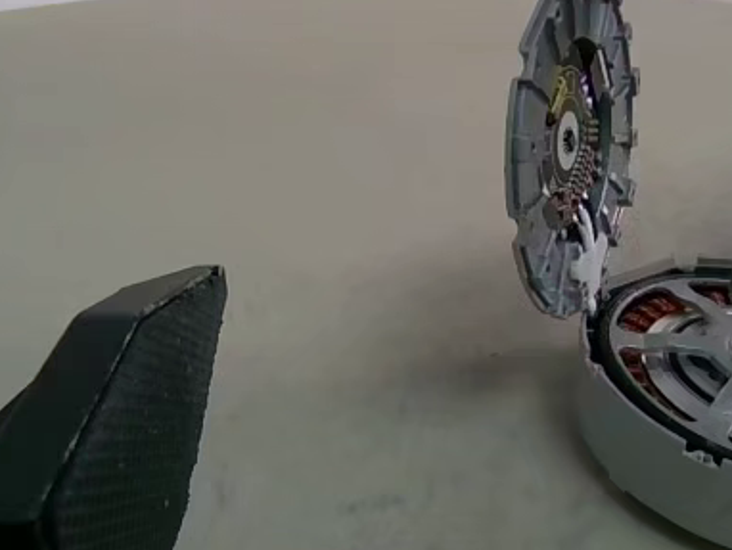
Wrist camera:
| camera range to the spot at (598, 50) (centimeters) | 18 |
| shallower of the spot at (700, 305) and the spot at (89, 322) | spot at (89, 322) |
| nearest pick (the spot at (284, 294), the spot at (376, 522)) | spot at (376, 522) |
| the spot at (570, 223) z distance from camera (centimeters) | 19 |
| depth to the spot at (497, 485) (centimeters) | 20 |
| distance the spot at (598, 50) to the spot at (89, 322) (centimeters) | 15 |
